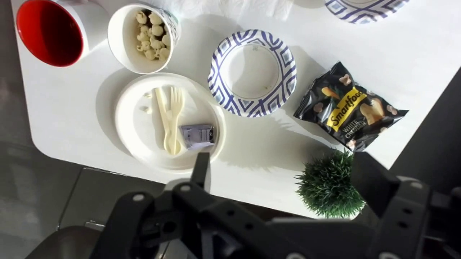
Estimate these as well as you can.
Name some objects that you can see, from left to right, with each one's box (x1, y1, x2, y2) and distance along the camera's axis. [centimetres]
red and white mug: [16, 0, 109, 67]; 41.6 cm
paper cup: [107, 4, 181, 74]; 36.9 cm
white plate: [115, 73, 225, 173]; 54.5 cm
cream plastic fork: [155, 88, 180, 155]; 50.0 cm
cream plastic fork: [169, 87, 184, 155]; 50.7 cm
small silver packet: [179, 124, 215, 150]; 52.6 cm
blue patterned paper bowl: [208, 29, 296, 118]; 47.9 cm
black popcorn bag: [294, 62, 408, 151]; 46.9 cm
green artificial plant: [296, 150, 364, 218]; 45.0 cm

